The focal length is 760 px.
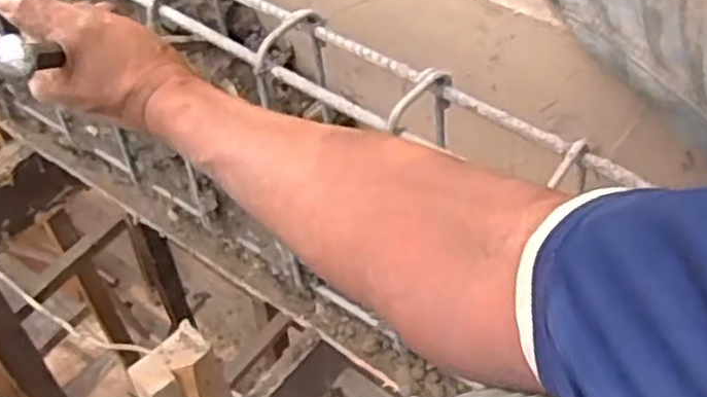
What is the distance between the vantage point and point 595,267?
0.690 ft

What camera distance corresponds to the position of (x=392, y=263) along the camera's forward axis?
291 millimetres

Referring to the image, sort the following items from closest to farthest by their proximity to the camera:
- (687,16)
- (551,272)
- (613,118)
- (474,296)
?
1. (551,272)
2. (474,296)
3. (687,16)
4. (613,118)

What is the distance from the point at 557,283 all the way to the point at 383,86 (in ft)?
1.995

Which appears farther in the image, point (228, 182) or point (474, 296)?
point (228, 182)

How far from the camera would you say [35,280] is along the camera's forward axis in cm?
216.7

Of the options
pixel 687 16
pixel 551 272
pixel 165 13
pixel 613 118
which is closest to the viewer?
pixel 551 272

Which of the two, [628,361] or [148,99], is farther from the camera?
[148,99]

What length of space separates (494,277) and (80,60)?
268 millimetres

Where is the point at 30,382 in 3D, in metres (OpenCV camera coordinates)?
(-0.620, 0.352, 1.436)

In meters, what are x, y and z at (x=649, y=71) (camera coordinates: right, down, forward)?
(0.210, -0.090, 0.553)

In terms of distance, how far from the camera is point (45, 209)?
1190mm

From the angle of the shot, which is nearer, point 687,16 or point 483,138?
point 687,16

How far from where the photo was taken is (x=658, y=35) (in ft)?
1.791

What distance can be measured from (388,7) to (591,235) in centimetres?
56.1

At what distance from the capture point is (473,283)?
0.270 metres

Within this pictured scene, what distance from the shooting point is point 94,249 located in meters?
2.467

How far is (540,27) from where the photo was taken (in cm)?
66.5

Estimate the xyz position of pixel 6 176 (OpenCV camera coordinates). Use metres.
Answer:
(-0.508, -0.032, 1.101)

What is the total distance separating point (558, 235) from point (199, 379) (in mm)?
610

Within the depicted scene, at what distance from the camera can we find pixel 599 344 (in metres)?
0.201

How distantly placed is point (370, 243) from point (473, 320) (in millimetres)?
57

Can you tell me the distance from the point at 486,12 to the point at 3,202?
79.2cm
